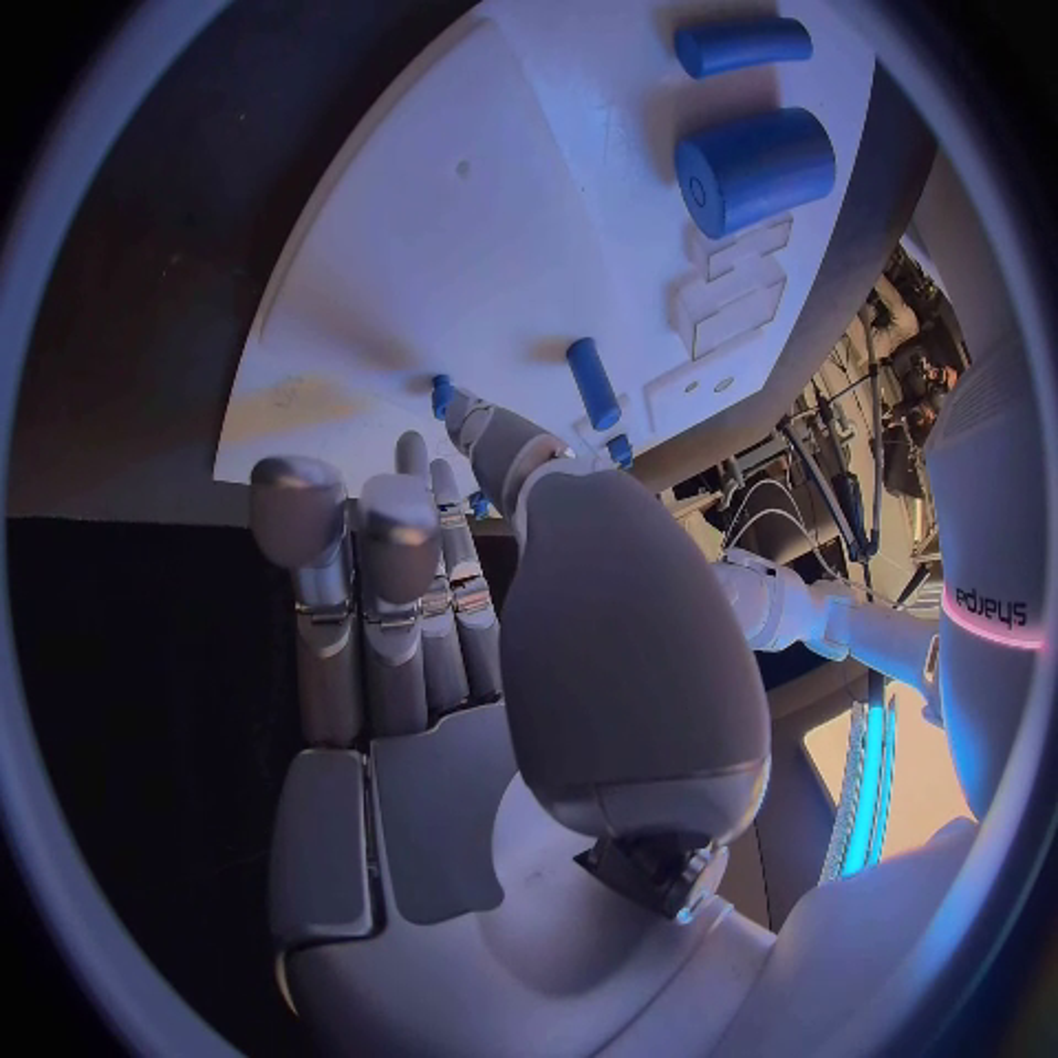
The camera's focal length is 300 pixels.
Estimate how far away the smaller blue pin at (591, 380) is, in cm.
14.0
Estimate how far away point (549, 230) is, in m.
0.092
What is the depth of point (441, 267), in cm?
9.3
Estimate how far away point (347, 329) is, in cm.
9.7
